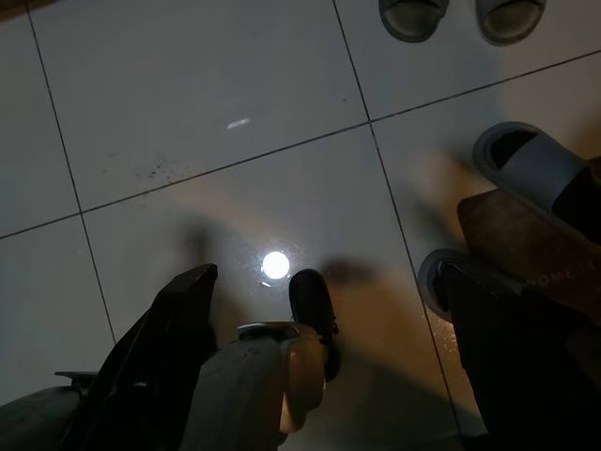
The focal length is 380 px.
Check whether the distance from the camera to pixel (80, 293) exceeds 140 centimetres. No
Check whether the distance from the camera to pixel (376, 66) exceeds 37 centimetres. Yes
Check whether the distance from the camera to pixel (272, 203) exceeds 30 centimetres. Yes
